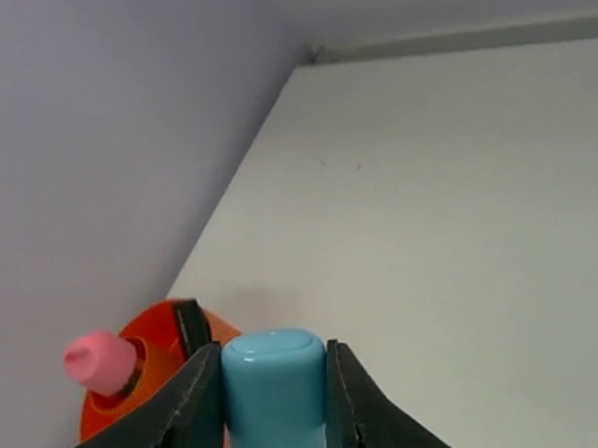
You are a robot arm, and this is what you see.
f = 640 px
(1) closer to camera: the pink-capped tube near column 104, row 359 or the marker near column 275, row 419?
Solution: The marker.
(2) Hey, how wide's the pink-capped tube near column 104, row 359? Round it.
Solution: Approximately 5 cm.
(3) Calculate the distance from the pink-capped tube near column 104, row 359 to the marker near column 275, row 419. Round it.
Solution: Approximately 33 cm.
